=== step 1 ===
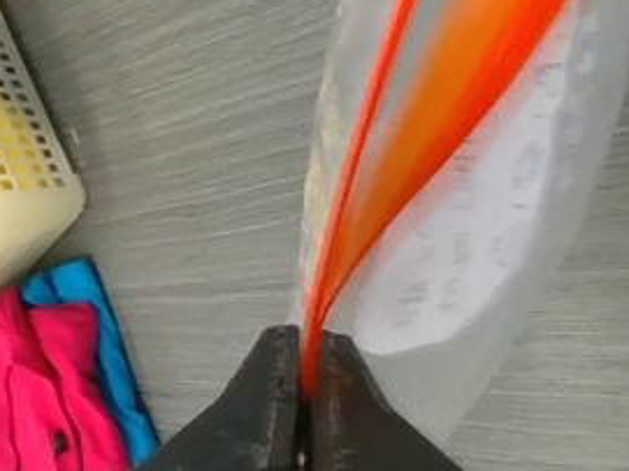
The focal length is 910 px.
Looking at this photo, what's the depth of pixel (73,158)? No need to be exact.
About 0.60 m
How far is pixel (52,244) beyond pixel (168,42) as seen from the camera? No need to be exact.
About 0.13 m
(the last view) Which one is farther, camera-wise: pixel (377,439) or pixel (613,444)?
Pixel (613,444)
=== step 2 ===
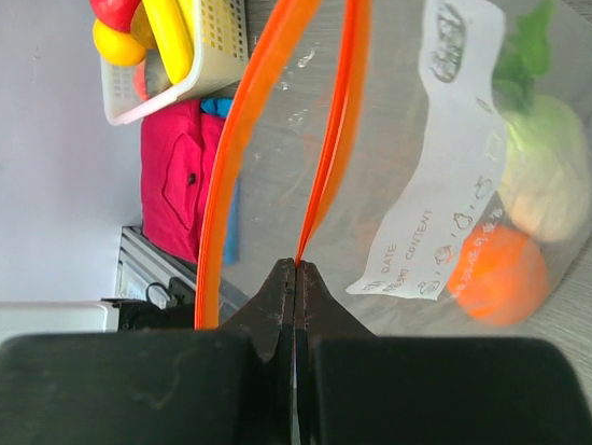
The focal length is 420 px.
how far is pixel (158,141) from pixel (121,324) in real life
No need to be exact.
About 0.27 m
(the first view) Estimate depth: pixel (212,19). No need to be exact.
About 0.48 m
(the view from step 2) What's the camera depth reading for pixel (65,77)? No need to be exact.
About 0.69 m
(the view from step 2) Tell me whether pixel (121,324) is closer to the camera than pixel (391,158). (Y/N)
N
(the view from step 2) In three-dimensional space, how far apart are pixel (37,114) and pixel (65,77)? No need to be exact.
About 0.08 m
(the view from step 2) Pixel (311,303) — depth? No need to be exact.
About 0.10 m
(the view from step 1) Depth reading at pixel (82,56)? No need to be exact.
About 0.57 m
